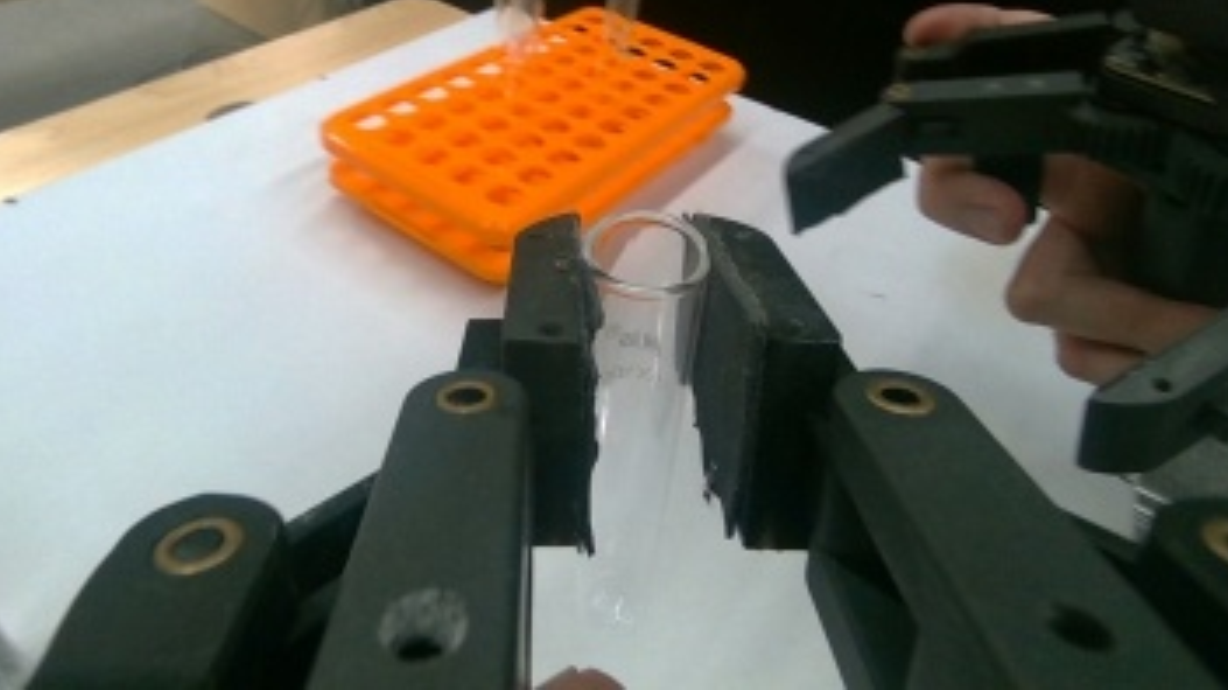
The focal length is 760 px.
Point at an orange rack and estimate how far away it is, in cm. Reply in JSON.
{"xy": [505, 141], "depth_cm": 37.7}
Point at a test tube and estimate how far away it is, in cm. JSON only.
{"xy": [645, 250], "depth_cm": 11.0}
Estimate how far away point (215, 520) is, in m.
0.062
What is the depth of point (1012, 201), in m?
0.215
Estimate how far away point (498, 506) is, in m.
0.061
